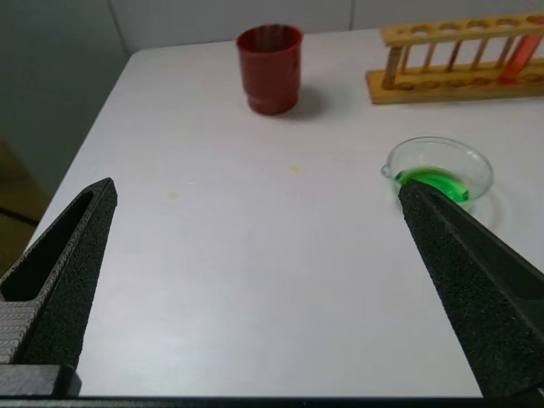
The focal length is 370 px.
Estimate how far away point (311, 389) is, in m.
0.27
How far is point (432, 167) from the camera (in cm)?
37.8
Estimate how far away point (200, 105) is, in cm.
51.8
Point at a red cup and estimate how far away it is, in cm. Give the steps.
Location: (268, 44)
Edges: (269, 25), (269, 114)
Span in the image = 114 - 25 = 89 px
Physical span ~ 11.3 cm
Distance from the camera = focal length * physical span / span in the image = 370 * 11.3 / 89 = 47.0 cm
